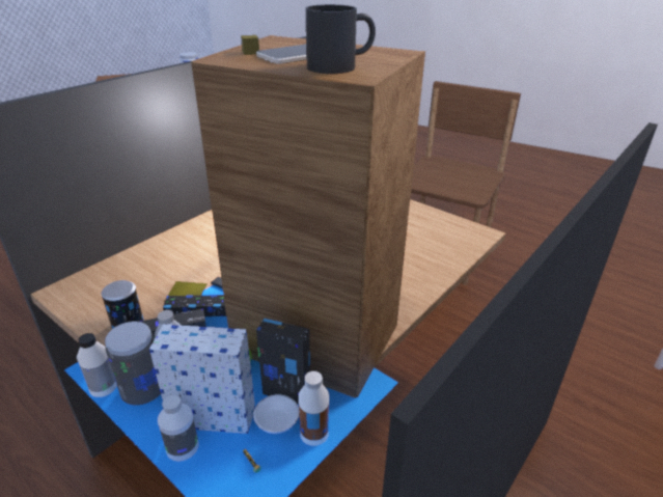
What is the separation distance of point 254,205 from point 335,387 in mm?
421

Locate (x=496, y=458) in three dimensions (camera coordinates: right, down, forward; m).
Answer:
(0.354, 0.450, 1.080)

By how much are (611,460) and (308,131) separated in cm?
161.5

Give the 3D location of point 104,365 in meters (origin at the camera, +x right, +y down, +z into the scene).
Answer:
(-0.453, 0.234, 1.002)

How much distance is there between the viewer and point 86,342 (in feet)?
3.173

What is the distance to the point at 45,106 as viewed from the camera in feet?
3.864

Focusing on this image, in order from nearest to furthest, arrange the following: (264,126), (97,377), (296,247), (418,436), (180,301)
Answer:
(418,436)
(264,126)
(296,247)
(97,377)
(180,301)

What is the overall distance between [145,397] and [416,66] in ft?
2.652

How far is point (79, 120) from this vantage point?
4.105 feet

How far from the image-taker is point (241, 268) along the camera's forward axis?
0.987m

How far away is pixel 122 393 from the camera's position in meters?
0.997

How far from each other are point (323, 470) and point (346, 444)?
0.125 m

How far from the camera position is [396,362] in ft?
6.753

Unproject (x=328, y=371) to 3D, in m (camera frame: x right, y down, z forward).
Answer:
(-0.006, 0.253, 1.029)

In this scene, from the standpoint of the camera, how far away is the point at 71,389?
1517 millimetres

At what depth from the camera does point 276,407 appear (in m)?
1.004

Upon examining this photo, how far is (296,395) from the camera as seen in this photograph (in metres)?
1.006

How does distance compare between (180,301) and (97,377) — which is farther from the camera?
(180,301)

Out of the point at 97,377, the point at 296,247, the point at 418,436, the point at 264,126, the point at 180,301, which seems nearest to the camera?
the point at 418,436

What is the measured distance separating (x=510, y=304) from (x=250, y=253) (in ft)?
1.625

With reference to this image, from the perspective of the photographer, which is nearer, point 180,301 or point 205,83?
point 205,83

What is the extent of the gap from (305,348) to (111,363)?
1.218 feet

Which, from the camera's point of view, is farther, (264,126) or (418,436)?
(264,126)
